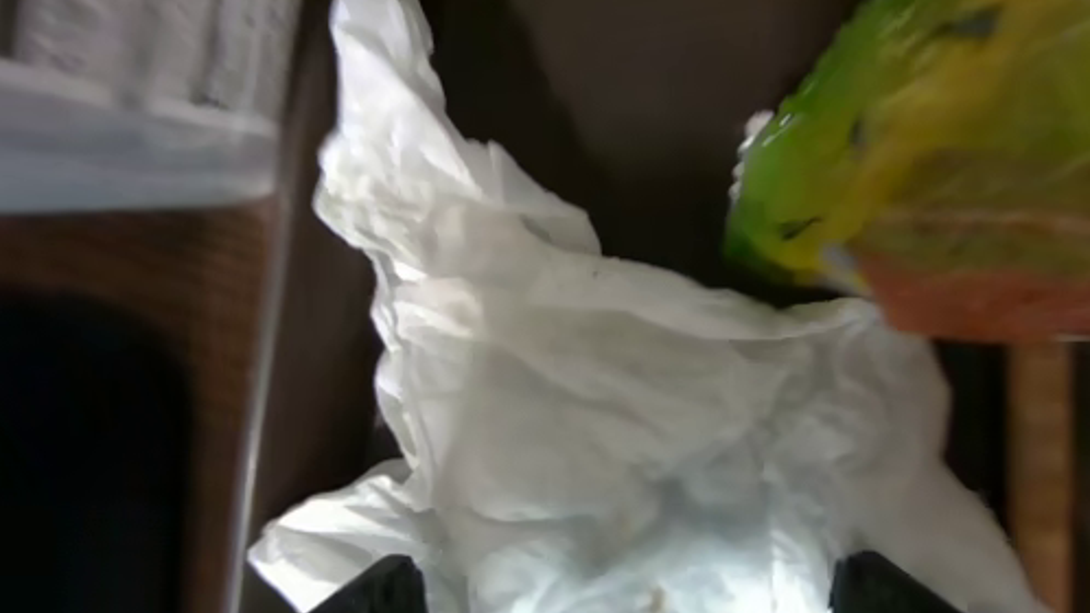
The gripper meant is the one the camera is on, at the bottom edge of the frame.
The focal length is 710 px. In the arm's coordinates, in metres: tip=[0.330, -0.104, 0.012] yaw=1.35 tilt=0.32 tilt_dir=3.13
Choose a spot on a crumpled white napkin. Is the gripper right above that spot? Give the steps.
Crumpled white napkin: at (618, 449)
Spot straight below the gripper: (616, 592)
Offset right in the image ≈ 0.000 m
Offset up in the image ≈ 0.019 m
Image right, in the arm's axes = (cos(yaw), sin(yaw)) = (cos(1.35), sin(1.35)) = (0.219, 0.976)
Image up, in the arm's axes = (-sin(yaw), cos(yaw)) = (-0.976, 0.219)
Move = offset right * image right + offset up * image up = 0.000 * (0.219, 0.976) + 0.019 * (-0.976, 0.219) = (-0.019, 0.004) m
Goal = tip + move = (0.330, -0.104) + (-0.019, 0.004) = (0.311, -0.100) m
Distance to move = sqrt((-0.019)^2 + 0.004^2) = 0.019 m
Lined up (within 0.02 m)? 0.019 < 0.02, so yes
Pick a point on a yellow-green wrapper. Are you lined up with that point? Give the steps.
Yellow-green wrapper: at (1034, 143)
Spot straight below the gripper: (616, 592)
Offset right in the image ≈ 0.041 m
Offset up in the image ≈ 0.056 m
Image right, in the arm's axes = (cos(yaw), sin(yaw)) = (cos(1.35), sin(1.35)) = (0.219, 0.976)
Image up, in the arm's axes = (-sin(yaw), cos(yaw)) = (-0.976, 0.219)
Move = offset right * image right + offset up * image up = 0.041 * (0.219, 0.976) + 0.056 * (-0.976, 0.219) = (-0.046, 0.052) m
Goal = tip + move = (0.330, -0.104) + (-0.046, 0.052) = (0.284, -0.052) m
Distance to move = sqrt((-0.046)^2 + 0.052^2) = 0.069 m
Lined up (within 0.02 m)? 0.069 >= 0.02, so no
